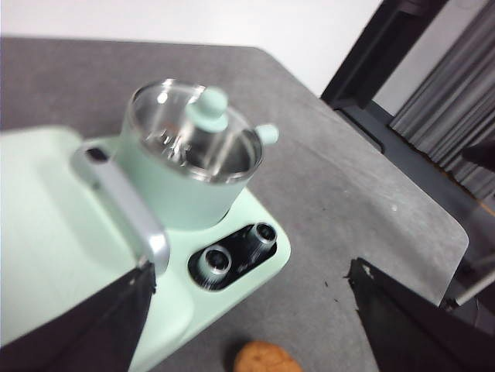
The fingertips would draw even with the knob at (215, 260) after a forward move of 21.7 centimetres.
To point right at the lid at (186, 124), I need to shift 7.2 centimetres left and 0.2 centimetres up.
Counting only the direction the gripper points, the lid at (186, 124) is ahead of the jaw tips by 27.0 centimetres.
The lateral offset of the knob at (215, 260) from the gripper fingertips is 4.1 centimetres left.
